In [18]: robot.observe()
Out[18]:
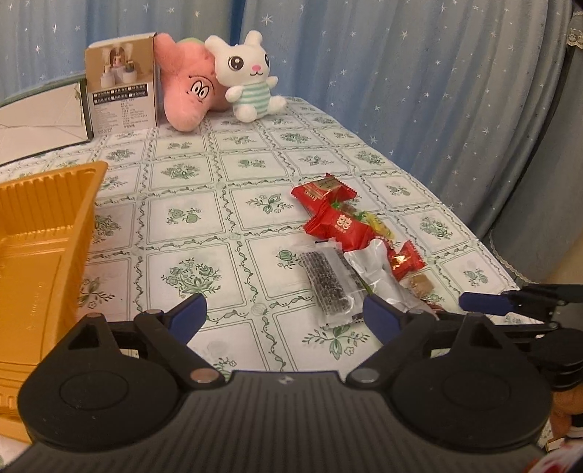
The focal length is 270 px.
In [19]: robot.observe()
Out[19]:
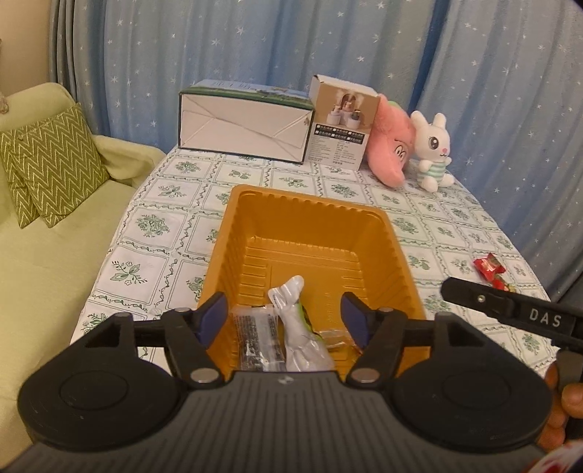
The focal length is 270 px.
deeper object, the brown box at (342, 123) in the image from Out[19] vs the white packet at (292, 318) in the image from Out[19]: the brown box
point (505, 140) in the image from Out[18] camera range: 78 cm
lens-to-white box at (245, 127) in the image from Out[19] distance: 52 cm
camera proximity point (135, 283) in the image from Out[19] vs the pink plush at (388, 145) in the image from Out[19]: point (135, 283) in the image from Out[19]
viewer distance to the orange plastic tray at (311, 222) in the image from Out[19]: 37 cm
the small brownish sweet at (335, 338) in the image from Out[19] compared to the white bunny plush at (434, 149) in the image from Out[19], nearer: the small brownish sweet
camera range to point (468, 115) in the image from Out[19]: 71 cm
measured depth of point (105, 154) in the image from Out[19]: 91 cm
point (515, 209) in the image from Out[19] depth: 84 cm
